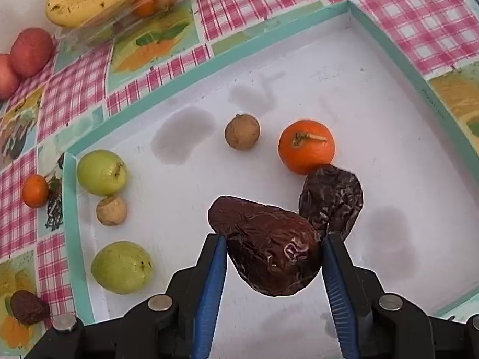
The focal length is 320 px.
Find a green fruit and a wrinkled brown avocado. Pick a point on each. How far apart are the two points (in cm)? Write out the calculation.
Green fruit: pixel (122, 267), depth ≈ 18.8 cm
Wrinkled brown avocado: pixel (331, 194), depth ≈ 17.4 cm
Difference in the image plane ≈ 14.2 cm
Depth difference = 18.8 − 17.4 = 1.4 cm
Straight-line distance = √(difference in the image plane² + depth difference²) = √(14.2² + 1.4²) = 14.3 cm
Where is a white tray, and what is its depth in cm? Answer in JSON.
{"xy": [435, 229], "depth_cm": 18.1}
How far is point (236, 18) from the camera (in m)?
0.297
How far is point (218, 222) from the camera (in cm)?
13.0
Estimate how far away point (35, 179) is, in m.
0.270
